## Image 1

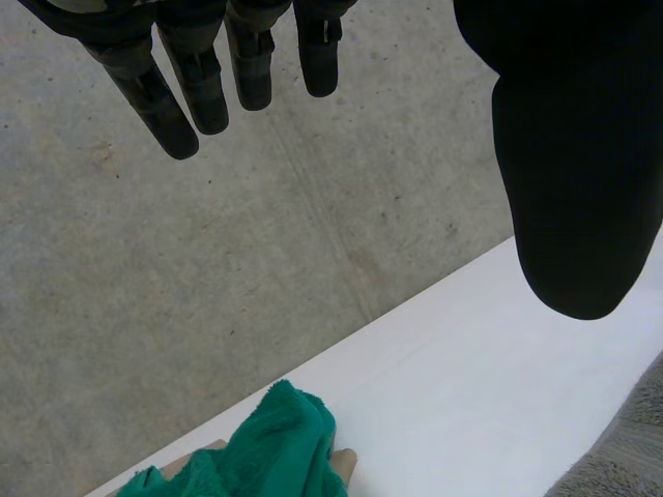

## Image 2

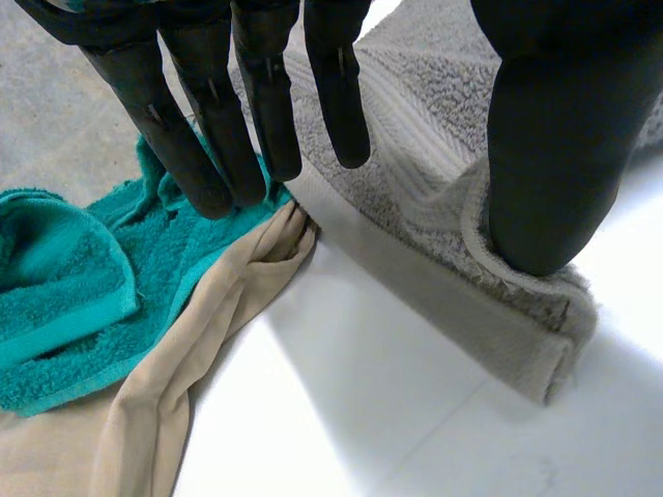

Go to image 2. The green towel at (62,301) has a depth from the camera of 8.2 inches.
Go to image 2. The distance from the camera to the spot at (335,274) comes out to 7.6 inches.
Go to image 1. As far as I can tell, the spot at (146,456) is 22.9 inches from the camera.
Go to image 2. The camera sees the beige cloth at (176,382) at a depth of 6.9 inches.
